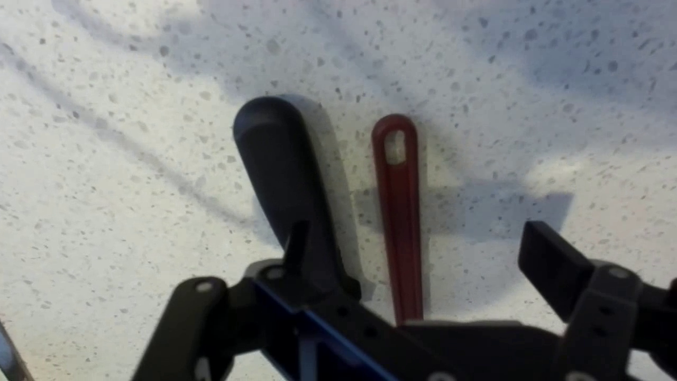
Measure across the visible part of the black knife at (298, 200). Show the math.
True size: about 2.8 cm
Opposite edges: (264, 213), (324, 192)
Size in pixels = sqrt((324 - 264)^2 + (213 - 192)^2) = 64 px
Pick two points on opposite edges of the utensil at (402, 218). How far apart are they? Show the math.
True size: about 1.8 cm
Opposite edges: (382, 221), (419, 216)
Size in pixels = sqrt((419 - 382)^2 + (221 - 216)^2) = 37 px
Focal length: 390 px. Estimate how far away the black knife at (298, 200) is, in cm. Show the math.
Depth = focal length * true size / size in pixels = 390 * 2.8 / 64 = 17.1 cm
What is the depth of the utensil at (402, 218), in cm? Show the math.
Depth = focal length * true size / size in pixels = 390 * 1.8 / 37 = 19.0 cm
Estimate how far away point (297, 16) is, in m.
0.142
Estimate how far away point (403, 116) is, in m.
0.165
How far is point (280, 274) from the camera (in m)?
0.114
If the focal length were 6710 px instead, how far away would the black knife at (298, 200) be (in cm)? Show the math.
Depth = focal length * true size / size in pixels = 6710 * 2.8 / 64 = 293.6 cm
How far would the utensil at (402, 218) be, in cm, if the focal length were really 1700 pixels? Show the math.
Depth = focal length * true size / size in pixels = 1700 * 1.8 / 37 = 82.7 cm
